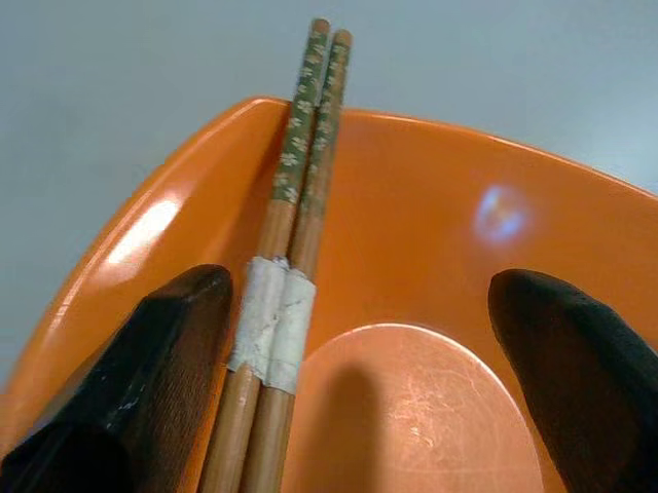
Operator: How far is it from the spot at pixel 104,286 over to the spot at pixel 217,353, in mm?
Robot: 29 mm
Operator: Is the spot at pixel 217,353 or is the spot at pixel 238,240 the farther one from the camera?
Robot: the spot at pixel 238,240
Operator: Using depth, how far is the spot at pixel 559,432 from the spot at pixel 390,456, in mm?
Robot: 68 mm
Operator: Next: the spot at pixel 390,456 or the spot at pixel 104,286, which is closer to the camera?
Robot: the spot at pixel 104,286
Operator: Tell me the distance from the viewpoint to the spot at pixel 277,272. Measure in mm.
Robot: 90 mm
Operator: What is the distance between the camera and the spot at pixel 559,432, in mm?
Robot: 76 mm
Operator: Report the depth value at the spot at pixel 548,309. Measure in mm.
Robot: 81 mm
